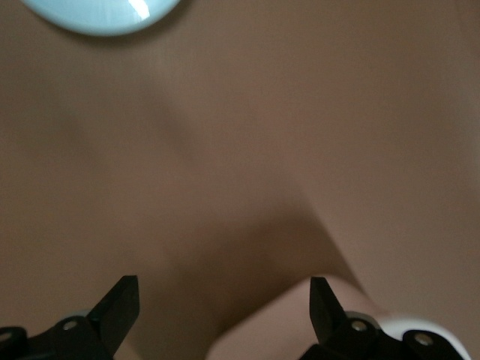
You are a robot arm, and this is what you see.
Which direction along each gripper axis, and how far, to get the fingertips on the light blue plate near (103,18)? Answer in a sentence.
Answer: Shift 0.120 m to the left, 0.207 m up and 0.124 m forward.
